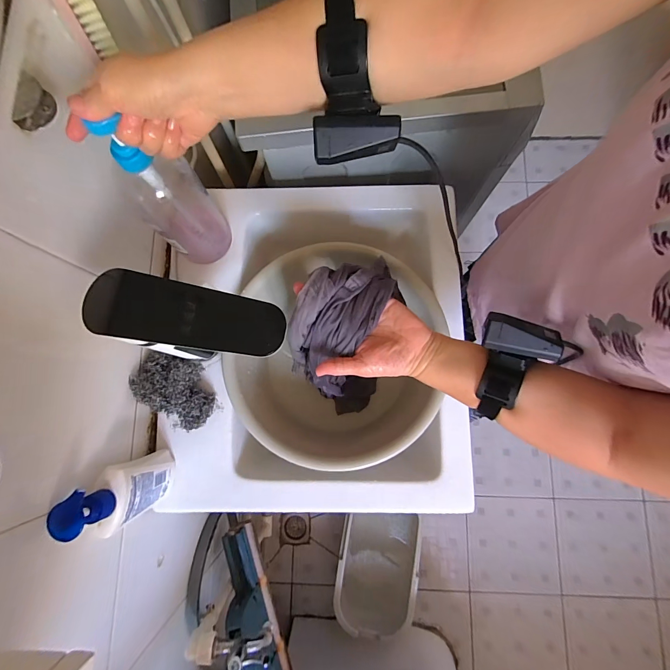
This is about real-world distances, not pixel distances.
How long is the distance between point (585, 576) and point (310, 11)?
5.393 feet

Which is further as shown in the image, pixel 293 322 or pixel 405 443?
pixel 405 443

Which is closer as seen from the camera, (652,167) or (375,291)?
(652,167)

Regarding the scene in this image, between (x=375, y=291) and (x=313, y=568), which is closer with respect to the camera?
(x=375, y=291)

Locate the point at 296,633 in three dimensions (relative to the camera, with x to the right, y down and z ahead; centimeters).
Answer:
(-12.0, 92.8, 105.2)

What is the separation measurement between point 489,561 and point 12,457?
1.375 metres

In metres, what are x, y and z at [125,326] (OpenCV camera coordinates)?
(-0.186, -0.008, 0.301)

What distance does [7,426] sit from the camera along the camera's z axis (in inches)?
14.23

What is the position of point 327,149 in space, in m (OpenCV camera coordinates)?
(-0.006, -0.149, 0.271)

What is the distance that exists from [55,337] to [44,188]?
7.13 inches

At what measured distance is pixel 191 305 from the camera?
302 mm

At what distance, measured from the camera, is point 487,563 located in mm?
1178

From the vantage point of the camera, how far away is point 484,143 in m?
0.544

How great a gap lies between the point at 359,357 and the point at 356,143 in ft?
0.678

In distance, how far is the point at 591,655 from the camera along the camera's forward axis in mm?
1141

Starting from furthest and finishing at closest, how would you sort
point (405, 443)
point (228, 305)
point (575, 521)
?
point (575, 521)
point (405, 443)
point (228, 305)

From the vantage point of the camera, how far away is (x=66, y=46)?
1.123 feet

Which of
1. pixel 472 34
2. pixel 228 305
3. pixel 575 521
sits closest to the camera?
pixel 472 34

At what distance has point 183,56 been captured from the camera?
9.92 inches

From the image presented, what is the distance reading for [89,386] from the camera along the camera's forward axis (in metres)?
0.431

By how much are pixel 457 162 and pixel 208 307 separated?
50.1 centimetres

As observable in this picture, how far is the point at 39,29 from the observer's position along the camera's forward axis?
309 millimetres

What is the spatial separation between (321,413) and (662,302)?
0.468 metres
